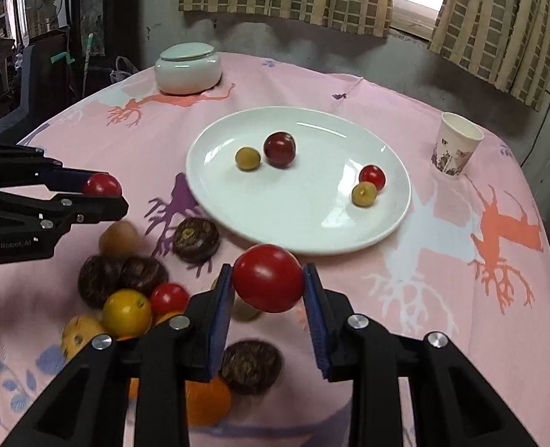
The photo places the point at (91, 137) at a depth of 0.339 m.
The estimated depth of the point at (461, 84) from the camera is 0.719 m.
The photo places the point at (385, 135) at a depth of 0.392 m.
From where the picture was taken, the point at (80, 300) is about 0.189 m away.
Between the point at (145, 197) and the point at (454, 99), the one that comes first in depth is the point at (145, 197).
The direct distance between the point at (80, 300) and the point at (454, 99) works out to 1.168 m.
Looking through the camera, the point at (346, 63) is about 0.886 m away.
